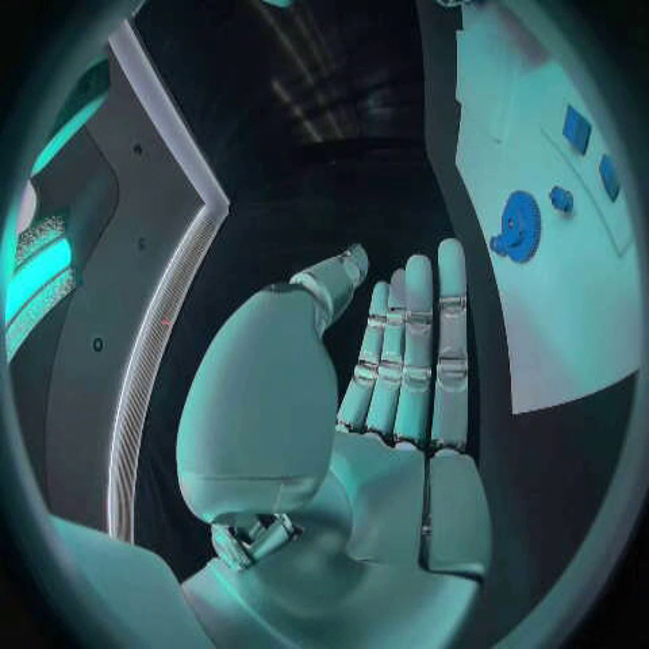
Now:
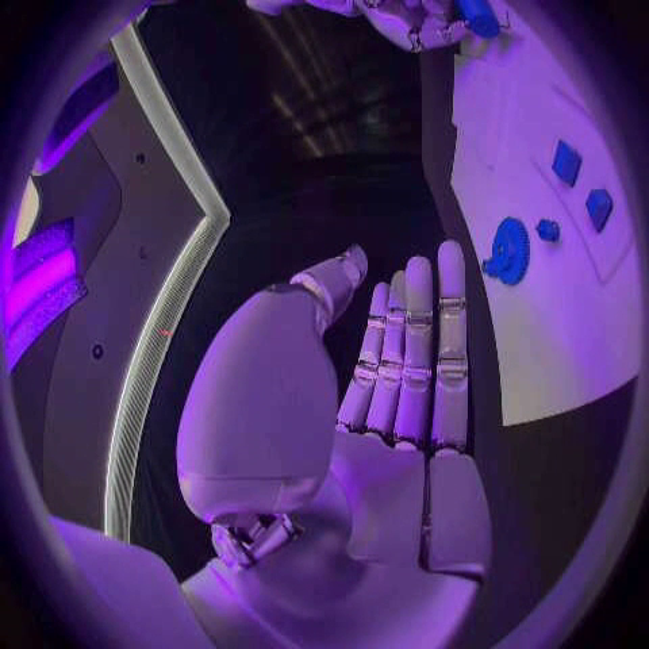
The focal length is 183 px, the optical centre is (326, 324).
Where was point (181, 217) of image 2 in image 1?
[180, 206]
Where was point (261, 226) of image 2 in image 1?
[261, 213]
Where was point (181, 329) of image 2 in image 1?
[182, 319]
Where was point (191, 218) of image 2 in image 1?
[190, 207]
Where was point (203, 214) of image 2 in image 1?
[202, 202]
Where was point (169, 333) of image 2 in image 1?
[169, 323]
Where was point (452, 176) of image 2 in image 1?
[456, 156]
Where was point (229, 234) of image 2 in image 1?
[228, 222]
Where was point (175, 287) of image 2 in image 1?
[174, 277]
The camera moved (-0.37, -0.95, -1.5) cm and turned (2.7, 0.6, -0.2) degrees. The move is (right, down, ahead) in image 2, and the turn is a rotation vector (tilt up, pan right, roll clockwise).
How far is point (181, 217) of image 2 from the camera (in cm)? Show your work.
Match in image 1: (180, 206)
Lens distortion: too large to triangulate
Estimated depth ≈ 101.4 cm
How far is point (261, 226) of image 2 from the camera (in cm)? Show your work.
Match in image 1: (261, 213)
Lens distortion: too large to triangulate
Estimated depth ≈ 112.2 cm
